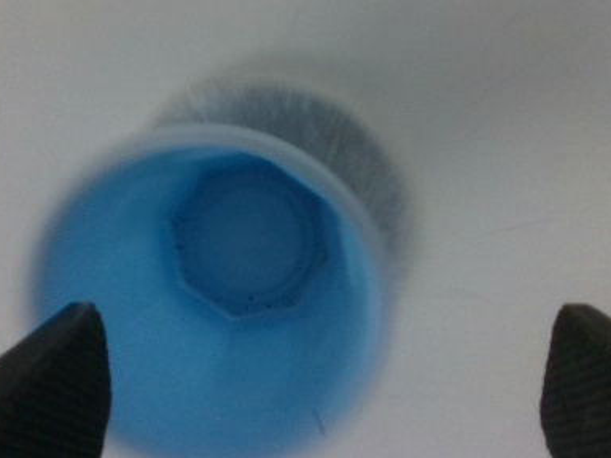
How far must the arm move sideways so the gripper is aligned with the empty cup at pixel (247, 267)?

17 mm to the left

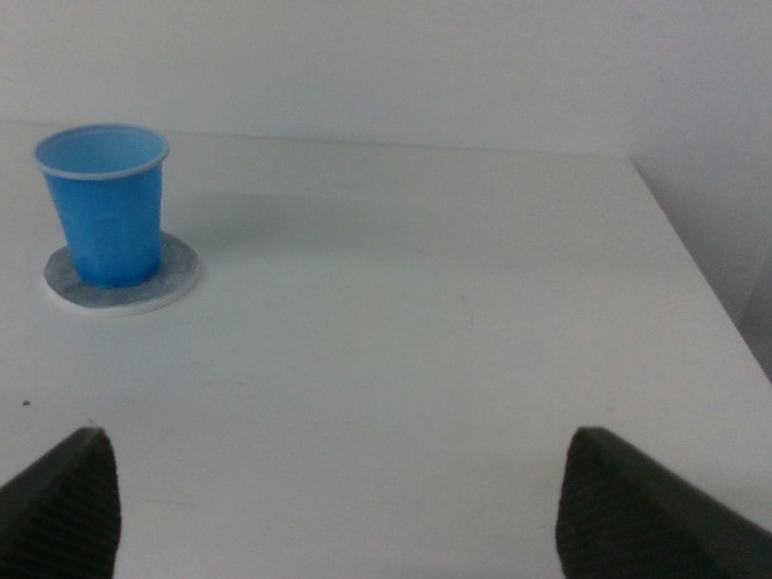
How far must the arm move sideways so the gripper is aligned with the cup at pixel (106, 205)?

107 mm to the left

